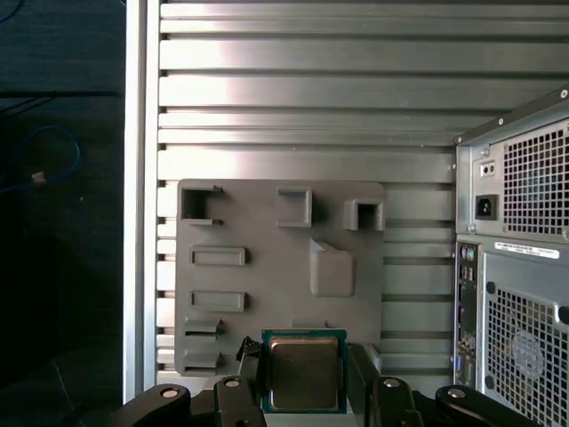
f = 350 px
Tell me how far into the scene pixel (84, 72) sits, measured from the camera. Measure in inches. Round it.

49 in or so.

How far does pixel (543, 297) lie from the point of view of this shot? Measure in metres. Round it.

It's 0.24 m away.

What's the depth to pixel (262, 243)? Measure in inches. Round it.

That's 15 in.

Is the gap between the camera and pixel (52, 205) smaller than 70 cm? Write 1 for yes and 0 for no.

0

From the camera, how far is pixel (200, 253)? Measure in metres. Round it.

About 0.36 m from the camera.

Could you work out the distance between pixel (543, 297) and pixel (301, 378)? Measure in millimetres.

Roughly 192 mm.

